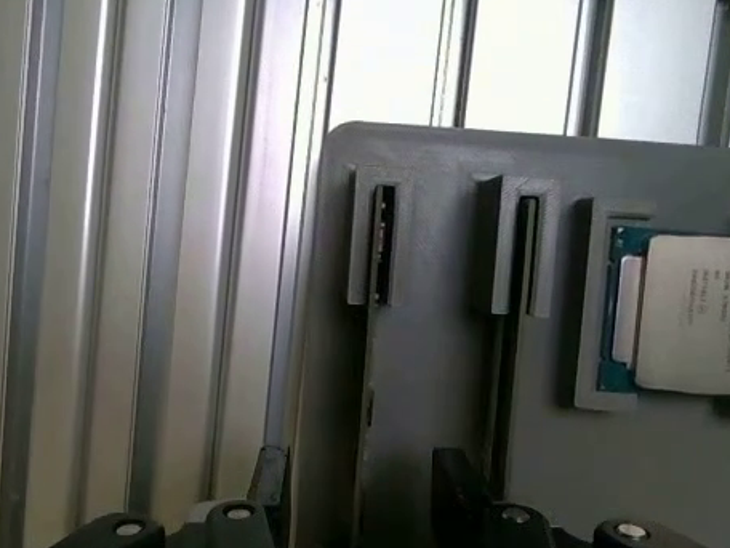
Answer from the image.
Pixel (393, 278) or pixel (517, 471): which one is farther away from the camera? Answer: pixel (517, 471)
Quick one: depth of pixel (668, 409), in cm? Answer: 18.8 cm
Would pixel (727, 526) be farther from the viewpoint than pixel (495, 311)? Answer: yes
